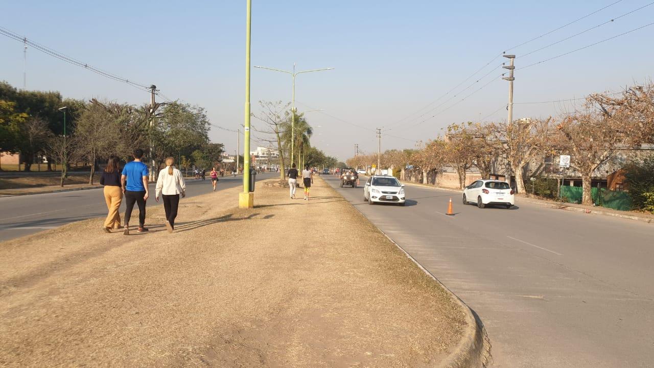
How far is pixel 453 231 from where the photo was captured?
14.0 meters

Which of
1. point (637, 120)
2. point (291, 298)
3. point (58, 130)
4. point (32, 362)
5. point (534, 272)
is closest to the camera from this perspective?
point (32, 362)

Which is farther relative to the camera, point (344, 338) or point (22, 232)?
point (22, 232)

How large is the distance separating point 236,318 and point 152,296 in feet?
4.30

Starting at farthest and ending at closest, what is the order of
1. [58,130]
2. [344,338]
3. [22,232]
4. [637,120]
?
[58,130]
[637,120]
[22,232]
[344,338]

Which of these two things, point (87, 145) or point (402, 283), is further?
point (87, 145)

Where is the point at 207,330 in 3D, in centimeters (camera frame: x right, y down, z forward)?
(-110, 135, 457)

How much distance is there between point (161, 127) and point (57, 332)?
48766 mm

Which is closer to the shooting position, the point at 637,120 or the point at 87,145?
the point at 637,120

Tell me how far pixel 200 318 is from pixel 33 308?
1710mm

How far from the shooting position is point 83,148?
40562 millimetres

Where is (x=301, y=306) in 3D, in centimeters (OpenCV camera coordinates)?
(-28, 137, 552)

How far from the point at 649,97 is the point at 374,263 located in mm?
18587

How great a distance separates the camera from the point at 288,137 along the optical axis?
47469 millimetres

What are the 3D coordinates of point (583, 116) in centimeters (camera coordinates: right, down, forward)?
(1419, -372, 2739)

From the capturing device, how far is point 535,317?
585cm

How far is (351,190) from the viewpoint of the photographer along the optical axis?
1532 inches

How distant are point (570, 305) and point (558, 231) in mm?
9075

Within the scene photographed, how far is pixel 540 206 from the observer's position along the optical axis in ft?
89.4

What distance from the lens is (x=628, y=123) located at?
851 inches

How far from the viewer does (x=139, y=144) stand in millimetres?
45156

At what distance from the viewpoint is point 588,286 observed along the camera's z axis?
24.7ft

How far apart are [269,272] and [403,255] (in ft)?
9.85
